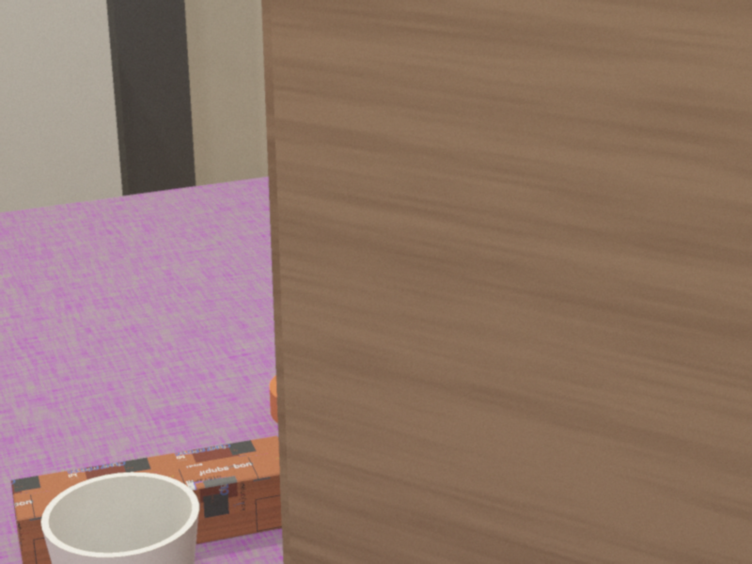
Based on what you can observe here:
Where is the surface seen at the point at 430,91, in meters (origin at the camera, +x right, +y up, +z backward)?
(0.020, 0.070, -0.494)

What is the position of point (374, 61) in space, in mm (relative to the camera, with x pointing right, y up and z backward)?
(-1, 82, -501)

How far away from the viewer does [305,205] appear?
21.27 inches

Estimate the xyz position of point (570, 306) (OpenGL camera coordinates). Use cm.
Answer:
(7.1, -0.9, -49.6)

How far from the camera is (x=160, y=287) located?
3.548 ft

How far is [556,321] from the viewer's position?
1.643 ft

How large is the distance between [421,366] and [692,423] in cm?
11.0

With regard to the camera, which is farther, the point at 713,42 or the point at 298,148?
the point at 298,148

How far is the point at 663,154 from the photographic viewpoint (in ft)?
1.50

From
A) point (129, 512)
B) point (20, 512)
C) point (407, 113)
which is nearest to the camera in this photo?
point (407, 113)

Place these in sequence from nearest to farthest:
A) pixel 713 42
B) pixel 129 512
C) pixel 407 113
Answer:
pixel 713 42, pixel 407 113, pixel 129 512

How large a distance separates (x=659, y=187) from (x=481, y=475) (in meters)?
0.15

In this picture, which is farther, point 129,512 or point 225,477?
point 225,477

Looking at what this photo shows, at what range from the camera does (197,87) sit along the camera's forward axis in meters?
3.89

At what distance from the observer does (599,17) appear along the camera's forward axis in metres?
0.45

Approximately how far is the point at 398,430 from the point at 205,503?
0.21 meters

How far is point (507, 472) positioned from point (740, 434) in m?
0.10

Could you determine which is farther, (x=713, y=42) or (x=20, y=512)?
(x=20, y=512)

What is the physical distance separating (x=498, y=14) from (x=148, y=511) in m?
0.32

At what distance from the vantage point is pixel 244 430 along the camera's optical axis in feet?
2.83

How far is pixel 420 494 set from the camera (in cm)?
56.2

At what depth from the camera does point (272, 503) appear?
749mm

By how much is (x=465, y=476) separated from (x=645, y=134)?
0.17 m
